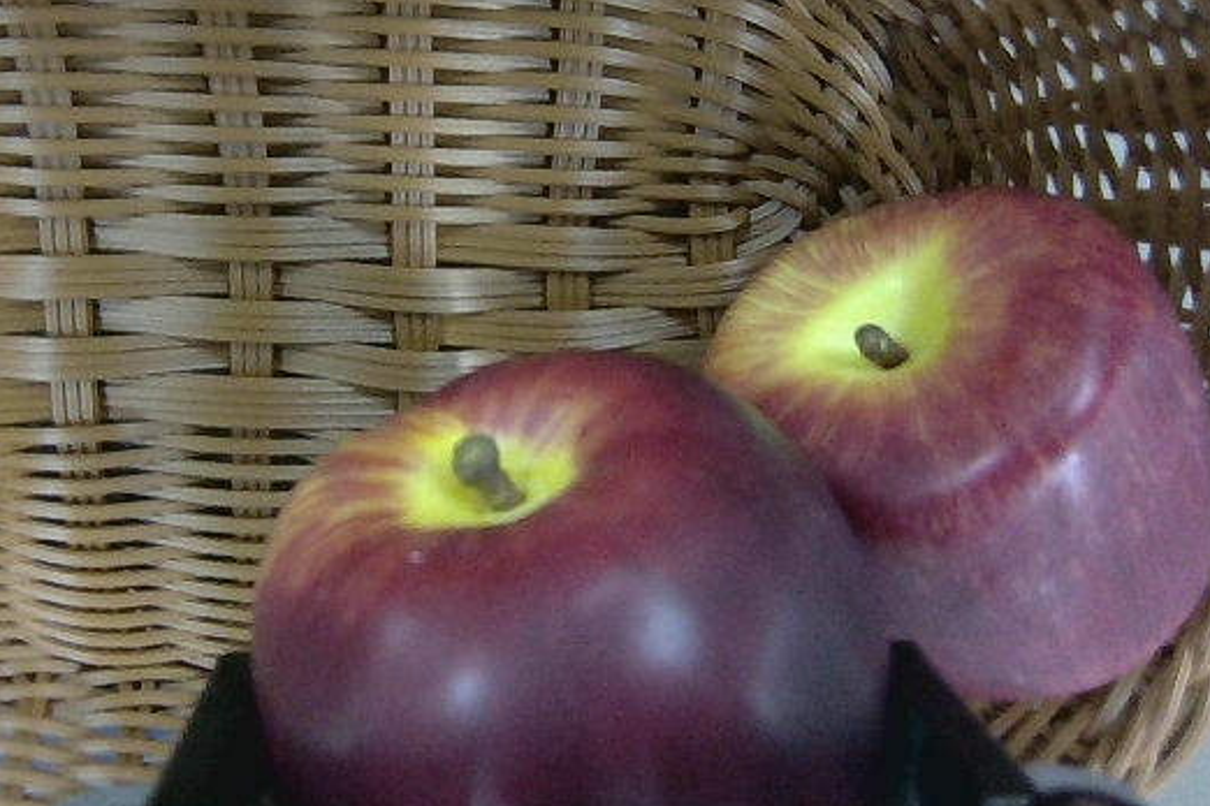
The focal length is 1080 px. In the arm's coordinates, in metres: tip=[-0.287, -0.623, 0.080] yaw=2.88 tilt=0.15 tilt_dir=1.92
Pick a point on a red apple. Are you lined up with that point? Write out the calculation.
Red apple: pixel (990, 431)
Where the gripper would land: (515, 509)
Offset right in the image ~ 0.062 m
Offset up in the image ~ 0.037 m
Image right, in the arm's axes = (cos(yaw), sin(yaw)) = (cos(2.88), sin(2.88)) = (-0.966, 0.259)
Image up, in the arm's axes = (-sin(yaw), cos(yaw)) = (-0.259, -0.966)
Move = offset right * image right + offset up * image up = 0.062 * (-0.966, 0.259) + 0.037 * (-0.259, -0.966) = (-0.069, -0.020) m
Target = tip + move = (-0.287, -0.623) + (-0.069, -0.020) = (-0.356, -0.643) m
Distance to move = sqrt((-0.069)**2 + (-0.020)**2) = 0.072 m
Lined up (within 0.02 m)? 0.072 >= 0.02, so no
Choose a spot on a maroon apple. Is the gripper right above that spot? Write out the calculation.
Maroon apple: pixel (569, 645)
Where the gripper would land: (515, 509)
Offset right in the image ~ -0.006 m (measured parallel to the ground, though from here the point appears right of the landing spot)
Offset up in the image ~ 0.033 m (measured parallel to the ground, though from here the point appears below the landing spot)
Image right, in the arm's axes = (cos(yaw), sin(yaw)) = (cos(2.88), sin(2.88)) = (-0.966, 0.259)
Image up, in the arm's axes = (-sin(yaw), cos(yaw)) = (-0.259, -0.966)
Move = offset right * image right + offset up * image up = -0.006 * (-0.966, 0.259) + 0.033 * (-0.259, -0.966) = (-0.003, -0.033) m
Target = tip + move = (-0.287, -0.623) + (-0.003, -0.033) = (-0.290, -0.656) m
Distance to move = sqrt((-0.003)**2 + (-0.033)**2) = 0.033 m
Lined up (within 0.02 m)? 0.033 >= 0.02, so no
